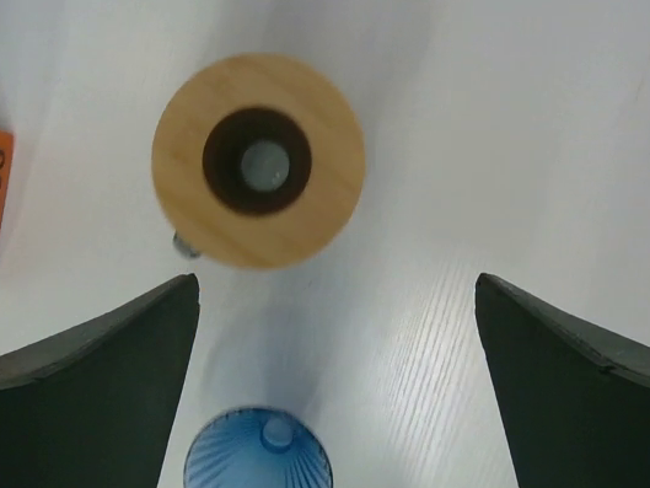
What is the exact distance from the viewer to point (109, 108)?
38.1 centimetres

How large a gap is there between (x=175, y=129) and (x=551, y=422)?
0.780ft

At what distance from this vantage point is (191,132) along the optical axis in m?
0.27

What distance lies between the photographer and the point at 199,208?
269 millimetres

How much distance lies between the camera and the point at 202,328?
38.5 centimetres

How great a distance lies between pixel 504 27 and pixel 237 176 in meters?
0.24

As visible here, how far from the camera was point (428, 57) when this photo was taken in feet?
1.18

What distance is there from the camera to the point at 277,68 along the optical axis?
26.1 cm

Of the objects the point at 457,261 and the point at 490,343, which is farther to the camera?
the point at 457,261

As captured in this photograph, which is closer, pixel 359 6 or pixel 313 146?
pixel 313 146

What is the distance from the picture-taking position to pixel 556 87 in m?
0.35

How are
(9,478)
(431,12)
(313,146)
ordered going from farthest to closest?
(431,12), (313,146), (9,478)

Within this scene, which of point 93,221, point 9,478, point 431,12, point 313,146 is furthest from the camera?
point 93,221

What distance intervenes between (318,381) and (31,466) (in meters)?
0.32

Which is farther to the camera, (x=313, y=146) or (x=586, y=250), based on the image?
(x=586, y=250)

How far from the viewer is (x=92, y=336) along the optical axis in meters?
0.10

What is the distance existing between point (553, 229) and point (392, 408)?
0.18 metres

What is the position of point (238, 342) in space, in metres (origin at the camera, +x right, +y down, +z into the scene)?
(-0.068, 0.077, 0.383)

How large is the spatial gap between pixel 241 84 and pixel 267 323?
19.0cm

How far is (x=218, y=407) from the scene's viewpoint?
38.8 centimetres

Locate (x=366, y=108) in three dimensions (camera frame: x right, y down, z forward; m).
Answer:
(0.032, -0.104, 0.365)

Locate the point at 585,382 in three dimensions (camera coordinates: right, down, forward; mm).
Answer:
(45, 24, 82)

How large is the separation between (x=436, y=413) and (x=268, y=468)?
0.13 meters
